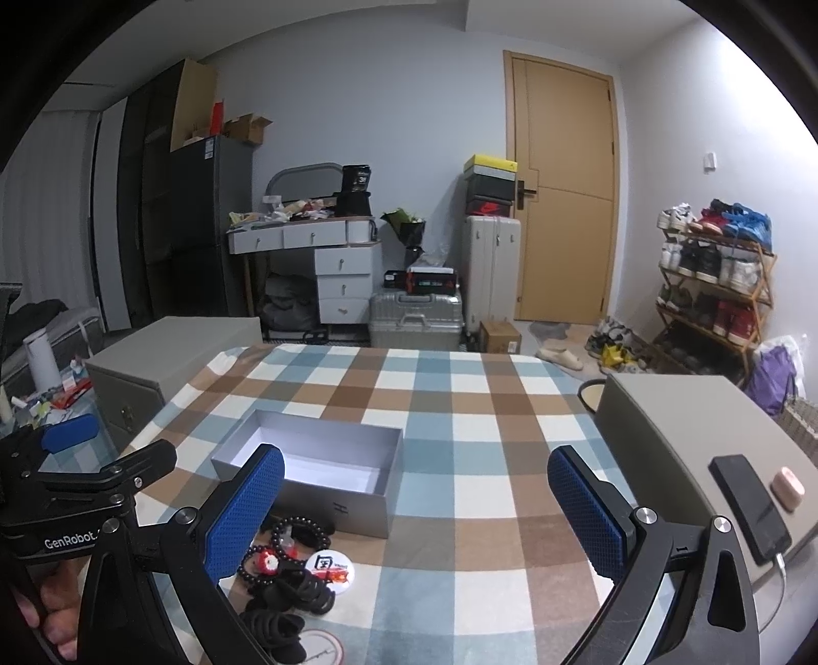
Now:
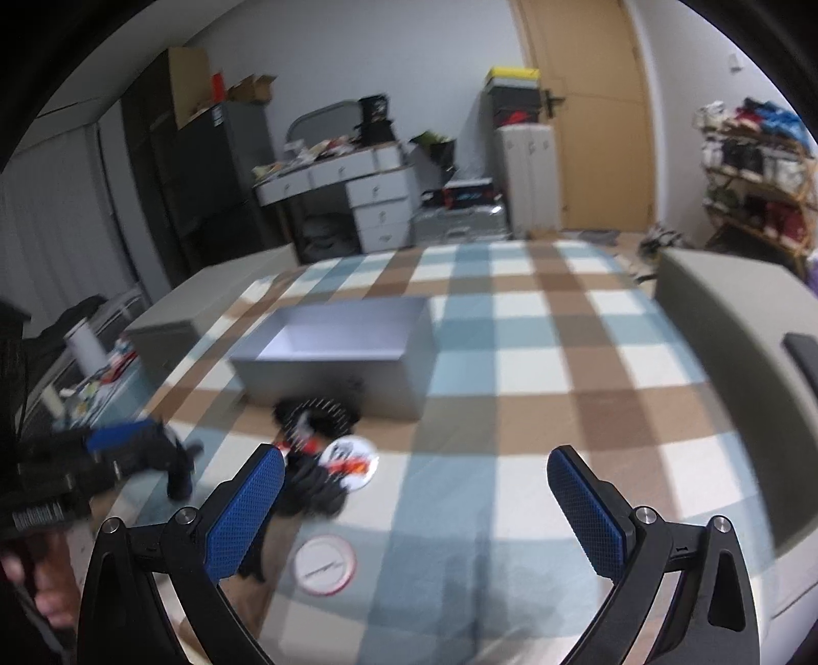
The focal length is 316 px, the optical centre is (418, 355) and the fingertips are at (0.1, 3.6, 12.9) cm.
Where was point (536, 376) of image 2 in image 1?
[489, 502]
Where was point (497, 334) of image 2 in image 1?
[456, 458]
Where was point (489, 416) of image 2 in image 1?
[448, 537]
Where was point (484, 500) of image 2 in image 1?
[448, 605]
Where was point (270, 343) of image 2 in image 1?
[247, 443]
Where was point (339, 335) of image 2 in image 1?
[314, 446]
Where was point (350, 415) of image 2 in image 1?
[327, 529]
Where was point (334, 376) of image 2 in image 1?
[318, 497]
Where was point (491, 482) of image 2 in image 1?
[452, 591]
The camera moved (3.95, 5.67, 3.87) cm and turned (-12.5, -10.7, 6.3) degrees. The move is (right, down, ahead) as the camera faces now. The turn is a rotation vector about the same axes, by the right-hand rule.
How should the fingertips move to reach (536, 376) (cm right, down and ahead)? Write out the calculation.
Match in image 1: (489, 502)
Lens distortion: too large to triangulate
Estimated depth ~ 26.5 cm
Right of the camera ~ 10.4 cm
Down from the camera ~ 1.8 cm
Offset = (right, down, depth) - fingertips = (10.4, 1.8, 26.5) - (0.1, 3.6, 12.9) = (10.3, -1.8, 13.6) cm
Between the fingers? no
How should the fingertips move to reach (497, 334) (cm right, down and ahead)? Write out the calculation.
Match in image 1: (456, 458)
Lens distortion: too large to triangulate
Estimated depth ~ 32.8 cm
Right of the camera ~ 8.4 cm
Down from the camera ~ -2.3 cm
Offset = (right, down, depth) - fingertips = (8.4, -2.3, 32.8) - (0.1, 3.6, 12.9) = (8.3, -5.9, 19.9) cm
Between the fingers? no
